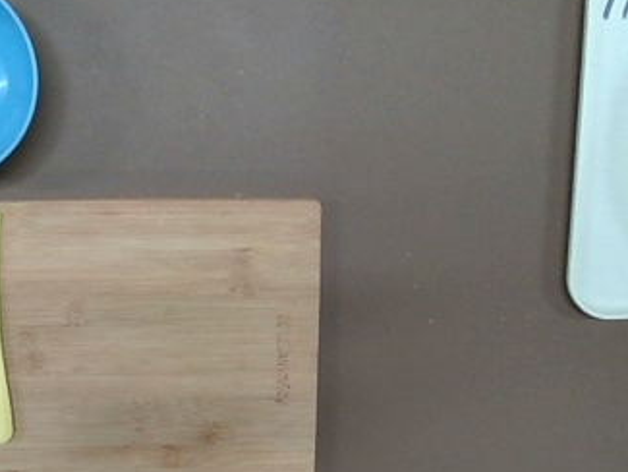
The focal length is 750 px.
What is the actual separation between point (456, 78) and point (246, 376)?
26.4 centimetres

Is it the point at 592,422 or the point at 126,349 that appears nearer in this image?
the point at 126,349

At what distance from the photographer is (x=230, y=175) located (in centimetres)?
54.8

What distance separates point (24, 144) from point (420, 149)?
0.941 ft

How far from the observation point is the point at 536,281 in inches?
23.48

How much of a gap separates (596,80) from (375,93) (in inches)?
6.28

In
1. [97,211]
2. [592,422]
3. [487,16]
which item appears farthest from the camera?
[592,422]

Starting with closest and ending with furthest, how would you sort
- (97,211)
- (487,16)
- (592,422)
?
(97,211) → (487,16) → (592,422)

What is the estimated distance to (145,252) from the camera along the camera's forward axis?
52.9 cm

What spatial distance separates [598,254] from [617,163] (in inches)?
2.67

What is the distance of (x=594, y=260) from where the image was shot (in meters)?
0.599

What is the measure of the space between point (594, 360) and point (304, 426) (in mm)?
233

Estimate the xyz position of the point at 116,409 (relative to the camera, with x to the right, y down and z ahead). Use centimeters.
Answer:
(-14.7, 12.9, 53.8)

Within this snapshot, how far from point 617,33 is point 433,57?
5.19 inches

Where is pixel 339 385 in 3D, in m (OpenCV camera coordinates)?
(0.018, 0.116, 0.580)

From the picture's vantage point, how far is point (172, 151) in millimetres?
539

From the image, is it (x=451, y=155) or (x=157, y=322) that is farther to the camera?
(x=451, y=155)

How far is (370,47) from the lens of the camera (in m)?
0.556

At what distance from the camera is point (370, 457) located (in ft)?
1.938

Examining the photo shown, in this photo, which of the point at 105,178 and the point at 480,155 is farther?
the point at 480,155

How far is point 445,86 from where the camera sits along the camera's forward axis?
56.8 cm

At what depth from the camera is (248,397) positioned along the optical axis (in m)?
0.554

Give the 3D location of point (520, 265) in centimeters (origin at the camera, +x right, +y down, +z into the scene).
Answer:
(15.3, 2.4, 59.3)
